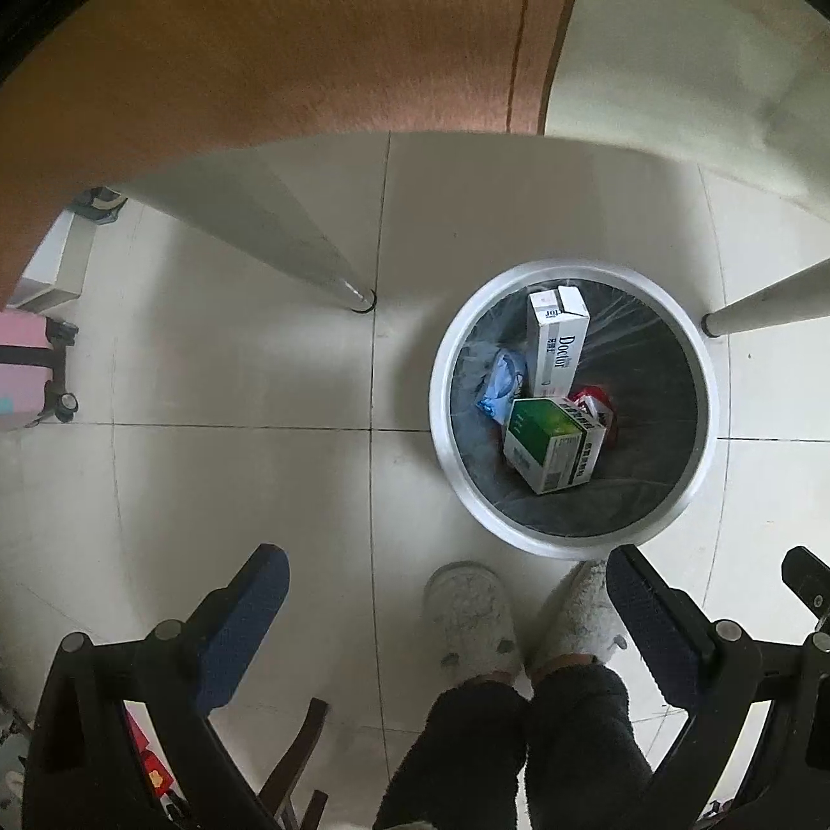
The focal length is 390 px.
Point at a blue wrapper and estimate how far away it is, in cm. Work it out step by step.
Position in the image: (507, 373)
Opposite edges: (489, 416), (516, 352)
Span in the image = √((516 - 489)² + (416 - 352)²) = 69 px
Real span ≈ 8.1 cm
Depth = focal length × real span / span in the image = 390 × 8.1 / 69 = 45.8 cm
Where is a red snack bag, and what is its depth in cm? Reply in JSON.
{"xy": [589, 399], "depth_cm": 48.1}
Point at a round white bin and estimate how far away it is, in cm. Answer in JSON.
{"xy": [646, 350], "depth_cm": 35.3}
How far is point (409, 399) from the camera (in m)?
0.574
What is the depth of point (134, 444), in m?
0.600
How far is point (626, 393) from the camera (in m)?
0.428
